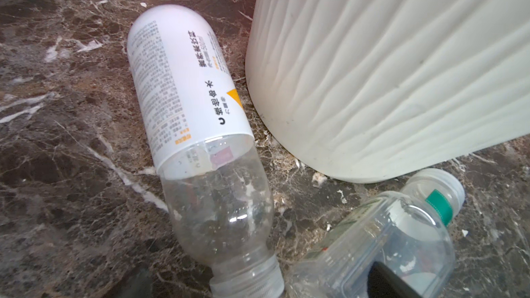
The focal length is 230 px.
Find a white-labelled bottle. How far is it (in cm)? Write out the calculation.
Location: (200, 134)
Edge pixels: (158, 174), (254, 146)
Apparent span = √((254 − 158)² + (174 − 146)²) = 100 px
Real span ≈ 5.9 cm
Distance = focal length × real span ÷ apparent span = 230 × 5.9 ÷ 100 = 13.6 cm
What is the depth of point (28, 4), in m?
0.205
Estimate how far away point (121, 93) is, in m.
0.194
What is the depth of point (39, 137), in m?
0.164
